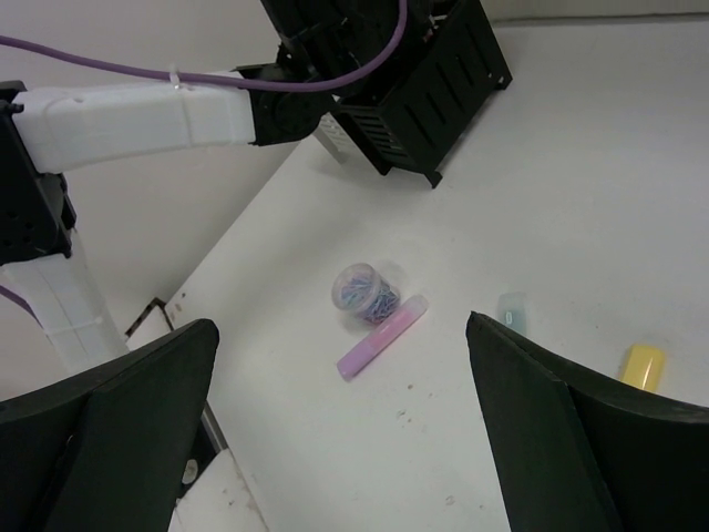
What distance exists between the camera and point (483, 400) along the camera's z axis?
0.428 feet

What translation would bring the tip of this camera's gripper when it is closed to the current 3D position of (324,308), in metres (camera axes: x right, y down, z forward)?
(-0.036, 0.032, 0.413)

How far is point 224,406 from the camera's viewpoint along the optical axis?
1.895 feet

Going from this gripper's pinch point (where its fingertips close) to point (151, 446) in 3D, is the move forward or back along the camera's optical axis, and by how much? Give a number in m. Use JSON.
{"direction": "back", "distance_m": 0.048}

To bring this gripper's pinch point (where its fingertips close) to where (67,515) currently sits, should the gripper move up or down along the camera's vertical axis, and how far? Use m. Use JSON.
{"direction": "down", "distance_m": 0.023}

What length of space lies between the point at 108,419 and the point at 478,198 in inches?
18.63

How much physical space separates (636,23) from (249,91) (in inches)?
17.79

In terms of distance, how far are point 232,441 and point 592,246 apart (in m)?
0.46

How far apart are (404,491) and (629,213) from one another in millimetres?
319

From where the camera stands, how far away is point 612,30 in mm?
515

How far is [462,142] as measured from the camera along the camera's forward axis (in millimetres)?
568

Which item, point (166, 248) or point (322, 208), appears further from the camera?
point (166, 248)

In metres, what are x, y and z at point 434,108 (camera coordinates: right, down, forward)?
(0.092, -0.189, 0.514)

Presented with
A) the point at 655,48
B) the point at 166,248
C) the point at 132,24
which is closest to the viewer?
the point at 655,48

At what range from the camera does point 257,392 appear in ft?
1.82

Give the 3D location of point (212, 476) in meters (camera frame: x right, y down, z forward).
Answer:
(-0.174, 0.250, 0.524)

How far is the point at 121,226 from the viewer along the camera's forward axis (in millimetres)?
763

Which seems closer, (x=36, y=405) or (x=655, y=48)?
(x=36, y=405)

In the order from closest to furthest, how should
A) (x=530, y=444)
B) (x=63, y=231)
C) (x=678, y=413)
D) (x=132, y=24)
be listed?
(x=678, y=413)
(x=530, y=444)
(x=63, y=231)
(x=132, y=24)

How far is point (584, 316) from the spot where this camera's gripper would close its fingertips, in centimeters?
29.5

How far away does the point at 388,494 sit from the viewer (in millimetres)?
388

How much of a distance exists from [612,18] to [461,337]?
0.44 meters

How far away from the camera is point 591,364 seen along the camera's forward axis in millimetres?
346

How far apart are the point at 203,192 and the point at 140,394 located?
30.52 inches

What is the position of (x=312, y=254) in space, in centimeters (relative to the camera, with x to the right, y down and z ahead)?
(-6.3, -2.1, 63.3)

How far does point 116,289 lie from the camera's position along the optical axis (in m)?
0.80

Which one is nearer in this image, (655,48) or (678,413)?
(678,413)
